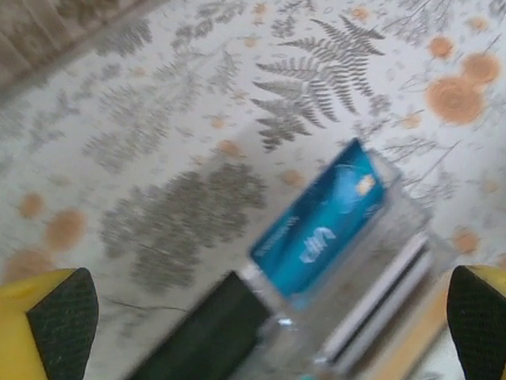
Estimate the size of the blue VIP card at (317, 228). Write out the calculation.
Physical size ~ 8.4 cm
Edges: (271, 282), (373, 166)
Apparent size = sqrt((373 - 271)**2 + (282 - 166)**2) = 154 px
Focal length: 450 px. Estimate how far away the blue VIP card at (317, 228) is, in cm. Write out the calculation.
Depth = focal length * physical size / apparent size = 450 * 8.4 / 154 = 24.5 cm
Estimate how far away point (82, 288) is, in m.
0.089
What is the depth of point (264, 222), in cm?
34.0
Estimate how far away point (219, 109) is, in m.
0.393
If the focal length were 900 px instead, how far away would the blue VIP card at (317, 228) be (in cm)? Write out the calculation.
Depth = focal length * physical size / apparent size = 900 * 8.4 / 154 = 49.1 cm
